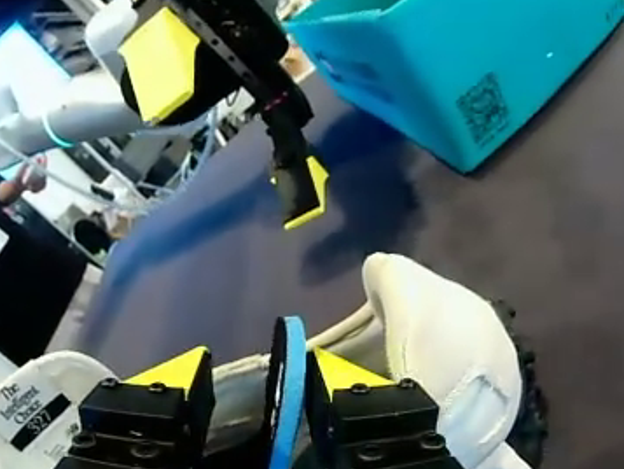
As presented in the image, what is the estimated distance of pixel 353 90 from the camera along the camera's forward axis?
16.62 inches

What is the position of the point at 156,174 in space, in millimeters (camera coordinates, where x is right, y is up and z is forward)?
(-1173, 455, 2589)

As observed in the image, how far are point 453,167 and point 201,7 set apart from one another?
22.8cm

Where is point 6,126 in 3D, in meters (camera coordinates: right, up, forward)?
(-0.485, 0.170, 0.420)

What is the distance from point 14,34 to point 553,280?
7.024 feet

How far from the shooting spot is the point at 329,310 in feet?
0.91

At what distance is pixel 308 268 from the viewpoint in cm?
32.8

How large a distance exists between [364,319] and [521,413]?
9.5 centimetres

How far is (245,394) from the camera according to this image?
143 millimetres

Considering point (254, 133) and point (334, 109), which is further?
point (254, 133)

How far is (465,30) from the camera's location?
20.9cm

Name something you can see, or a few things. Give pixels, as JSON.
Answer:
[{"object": "insole", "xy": [284, 398]}]

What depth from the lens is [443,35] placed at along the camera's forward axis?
20.8 centimetres

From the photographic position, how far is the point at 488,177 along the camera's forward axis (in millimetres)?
259

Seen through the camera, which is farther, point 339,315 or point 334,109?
point 334,109

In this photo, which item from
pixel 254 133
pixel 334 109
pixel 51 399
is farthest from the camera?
pixel 254 133

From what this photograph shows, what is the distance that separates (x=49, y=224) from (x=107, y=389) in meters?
3.29

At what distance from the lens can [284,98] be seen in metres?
0.23
